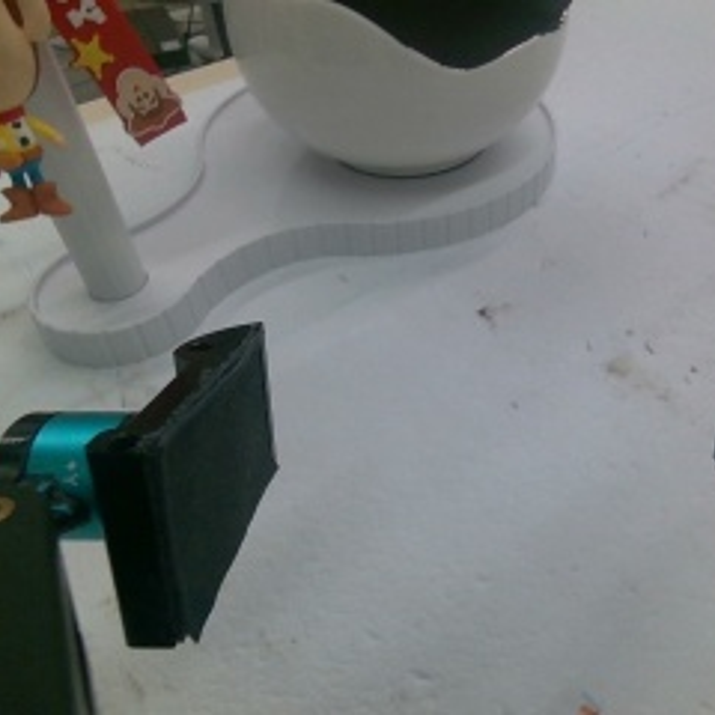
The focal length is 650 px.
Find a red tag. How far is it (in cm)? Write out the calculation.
Position in the image: (126, 70)
Edges: (93, 76), (141, 44)
Span in pixels = √((141 - 93)² + (76 - 44)²) = 58 px
Real span ≈ 1.5 cm
Depth = focal length × real span / span in pixels = 650 × 1.5 / 58 = 16.8 cm
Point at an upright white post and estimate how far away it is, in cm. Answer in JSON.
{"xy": [87, 192], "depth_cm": 19.8}
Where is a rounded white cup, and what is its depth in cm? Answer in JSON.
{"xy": [403, 90], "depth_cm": 22.2}
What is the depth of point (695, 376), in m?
0.214
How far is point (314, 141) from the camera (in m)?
0.251
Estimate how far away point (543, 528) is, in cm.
17.6
